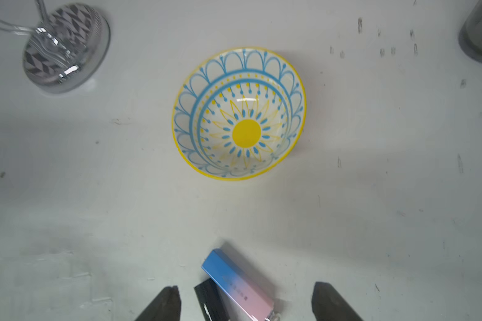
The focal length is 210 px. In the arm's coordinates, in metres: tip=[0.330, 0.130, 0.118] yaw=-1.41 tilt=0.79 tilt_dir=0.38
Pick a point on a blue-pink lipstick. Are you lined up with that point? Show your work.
Blue-pink lipstick: pixel (237, 288)
Where the gripper would land if it went straight down: (263, 268)
Offset right in the picture ≈ -0.023 m
Offset up in the picture ≈ -0.015 m
Picture right, in the arm's axes = (cos(yaw), sin(yaw)) = (cos(-1.41), sin(-1.41)) = (0.160, -0.987)
Picture up, in the arm's axes = (-sin(yaw), cos(yaw)) = (0.987, 0.160)
Move = offset right × picture right + offset up × picture up = -0.023 × (0.160, -0.987) + (-0.015) × (0.987, 0.160) = (-0.018, 0.020) m
Goal = tip + move = (0.330, 0.130) + (-0.018, 0.020) = (0.312, 0.150) m
Distance to move = √((-0.018)² + 0.020²) = 0.027 m
Lined up (within 0.02 m)? 0.027 ≥ 0.02, so no
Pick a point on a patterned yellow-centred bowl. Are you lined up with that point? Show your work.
Patterned yellow-centred bowl: pixel (240, 113)
Where the gripper would land if it went straight down: (263, 268)
Offset right in the picture ≈ -0.018 m
Offset up in the picture ≈ 0.146 m
Picture right, in the arm's axes = (cos(yaw), sin(yaw)) = (cos(-1.41), sin(-1.41)) = (0.160, -0.987)
Picture up, in the arm's axes = (-sin(yaw), cos(yaw)) = (0.987, 0.160)
Move = offset right × picture right + offset up × picture up = -0.018 × (0.160, -0.987) + 0.146 × (0.987, 0.160) = (0.141, 0.041) m
Goal = tip + move = (0.330, 0.130) + (0.141, 0.041) = (0.471, 0.171) m
Distance to move = √(0.141² + 0.041²) = 0.147 m
Lined up (within 0.02 m)? 0.147 ≥ 0.02, so no
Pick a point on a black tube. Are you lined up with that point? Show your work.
Black tube: pixel (211, 314)
Where the gripper would land if it went straight down: (263, 268)
Offset right in the picture ≈ -0.046 m
Offset up in the picture ≈ -0.036 m
Picture right, in the arm's axes = (cos(yaw), sin(yaw)) = (cos(-1.41), sin(-1.41)) = (0.160, -0.987)
Picture up, in the arm's axes = (-sin(yaw), cos(yaw)) = (0.987, 0.160)
Move = offset right × picture right + offset up × picture up = -0.046 × (0.160, -0.987) + (-0.036) × (0.987, 0.160) = (-0.043, 0.040) m
Goal = tip + move = (0.330, 0.130) + (-0.043, 0.040) = (0.287, 0.170) m
Distance to move = √((-0.043)² + 0.040²) = 0.059 m
Lined up (within 0.02 m)? 0.059 ≥ 0.02, so no
